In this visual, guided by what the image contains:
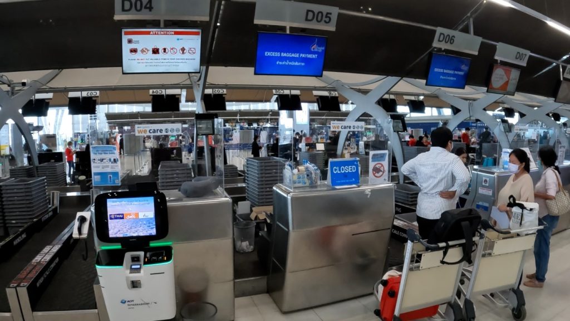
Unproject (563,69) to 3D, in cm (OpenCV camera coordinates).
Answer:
(846, -275, 1023)

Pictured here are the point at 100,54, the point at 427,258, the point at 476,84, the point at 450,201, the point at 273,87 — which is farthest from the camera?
the point at 273,87

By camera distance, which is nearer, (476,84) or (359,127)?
(359,127)

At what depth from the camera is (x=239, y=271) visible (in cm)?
405

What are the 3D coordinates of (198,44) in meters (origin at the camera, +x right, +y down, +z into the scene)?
(-1.15, -1.53, 4.46)

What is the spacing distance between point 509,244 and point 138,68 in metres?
4.61

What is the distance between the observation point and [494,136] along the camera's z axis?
13.7 m

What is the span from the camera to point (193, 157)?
660 cm

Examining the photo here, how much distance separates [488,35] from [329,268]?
7125 millimetres

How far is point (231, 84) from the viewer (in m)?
10.8

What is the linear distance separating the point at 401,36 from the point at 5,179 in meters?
8.43

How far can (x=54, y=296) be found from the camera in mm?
3236

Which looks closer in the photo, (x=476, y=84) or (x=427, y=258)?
(x=427, y=258)

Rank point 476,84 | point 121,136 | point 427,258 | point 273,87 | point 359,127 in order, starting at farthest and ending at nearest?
point 273,87, point 476,84, point 359,127, point 121,136, point 427,258

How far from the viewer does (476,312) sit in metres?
3.41

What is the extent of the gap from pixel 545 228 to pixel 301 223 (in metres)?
2.82

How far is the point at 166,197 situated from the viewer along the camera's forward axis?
316 cm

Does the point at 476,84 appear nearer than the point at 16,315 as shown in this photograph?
No

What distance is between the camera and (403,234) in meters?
4.89

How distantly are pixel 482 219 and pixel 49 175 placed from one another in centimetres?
975

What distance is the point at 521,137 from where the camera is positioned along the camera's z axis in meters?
7.93

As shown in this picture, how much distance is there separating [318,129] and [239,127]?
1471cm

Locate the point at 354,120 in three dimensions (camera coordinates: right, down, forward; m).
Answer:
(2.42, -1.41, 11.75)
